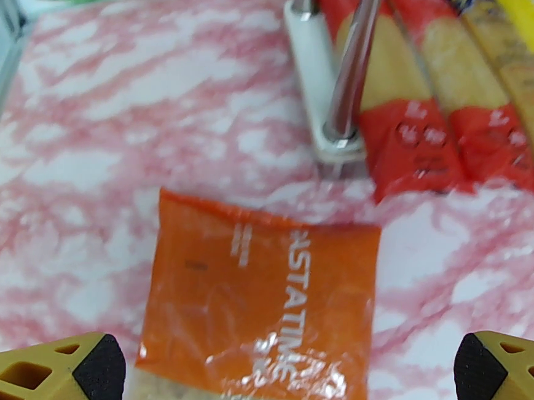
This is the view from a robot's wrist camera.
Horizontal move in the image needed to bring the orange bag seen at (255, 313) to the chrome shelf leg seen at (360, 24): right.
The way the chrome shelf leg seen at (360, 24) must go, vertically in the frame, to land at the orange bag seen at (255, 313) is down.
